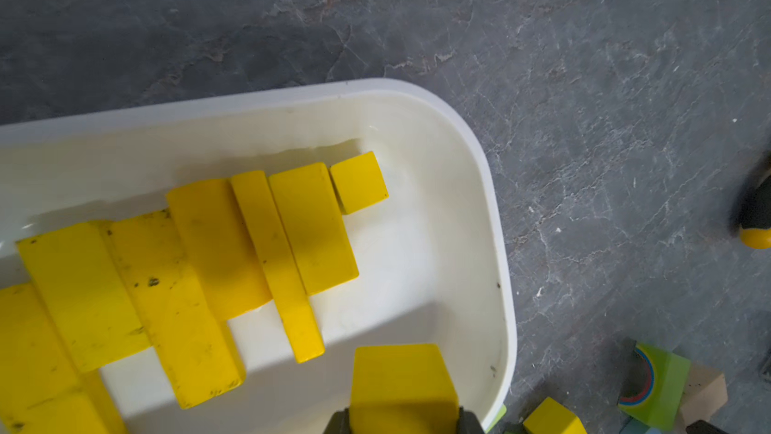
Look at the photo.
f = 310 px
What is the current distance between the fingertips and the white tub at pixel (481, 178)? About 102 mm straight-line.
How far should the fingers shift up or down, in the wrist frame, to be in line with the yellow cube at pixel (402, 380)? 14 mm up in the wrist view.
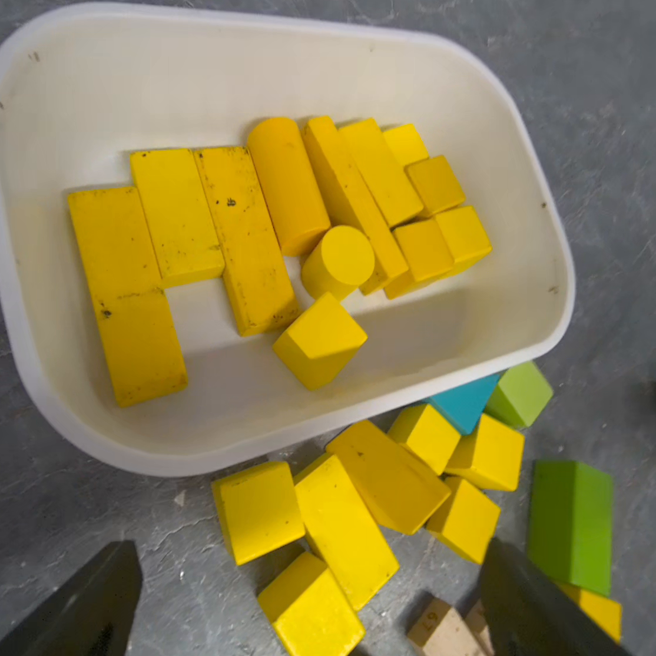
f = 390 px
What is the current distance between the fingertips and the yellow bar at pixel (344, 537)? About 95 mm straight-line.
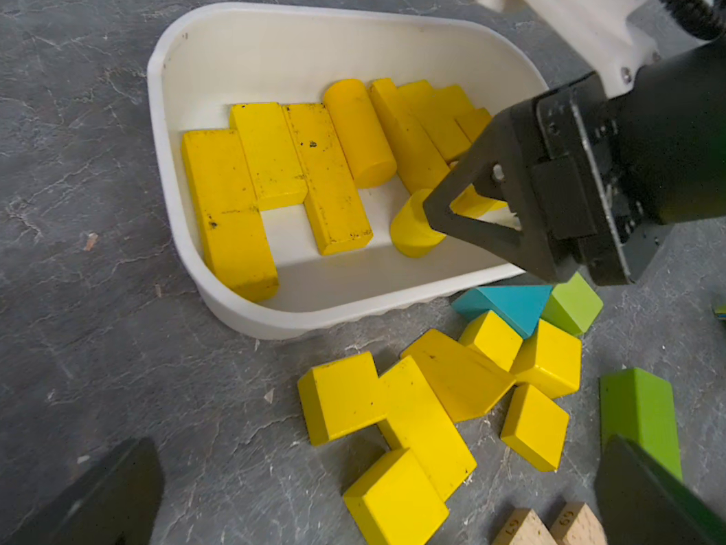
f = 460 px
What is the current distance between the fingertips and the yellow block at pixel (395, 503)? About 118 mm straight-line.
